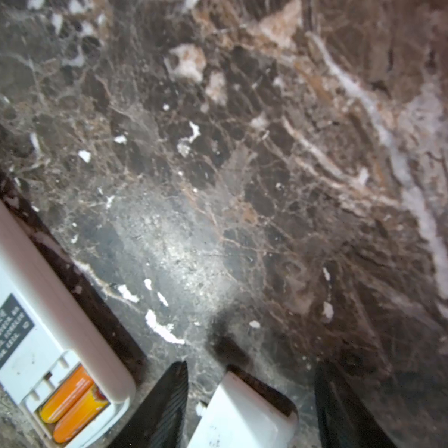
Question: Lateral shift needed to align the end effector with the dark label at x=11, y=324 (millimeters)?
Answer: Maybe 104 mm to the left.

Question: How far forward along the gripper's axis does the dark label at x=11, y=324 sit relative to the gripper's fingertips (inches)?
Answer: 0.9 in in the pointing direction.

